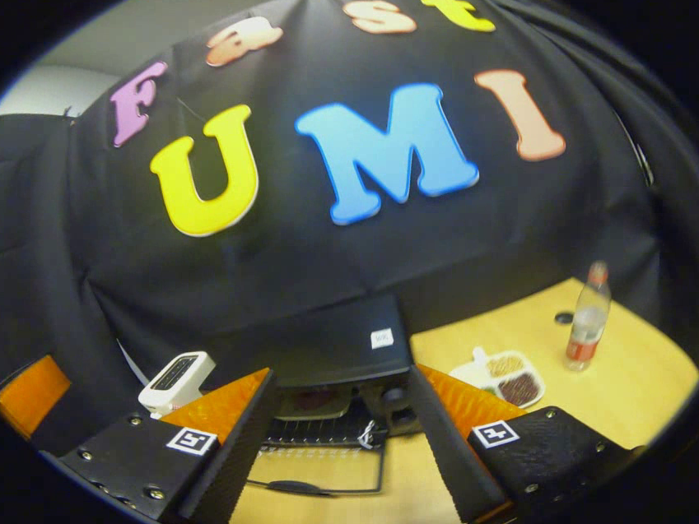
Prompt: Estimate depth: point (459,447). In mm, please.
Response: 62mm or so.

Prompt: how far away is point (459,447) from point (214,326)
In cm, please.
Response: The distance is about 67.4cm.

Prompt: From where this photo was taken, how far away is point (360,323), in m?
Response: Somewhere near 0.422m.

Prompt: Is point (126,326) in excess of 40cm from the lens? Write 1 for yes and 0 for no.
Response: 1

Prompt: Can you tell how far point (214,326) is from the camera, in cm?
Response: It's about 60.1cm away.

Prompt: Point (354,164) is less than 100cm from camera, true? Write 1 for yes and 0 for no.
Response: 1

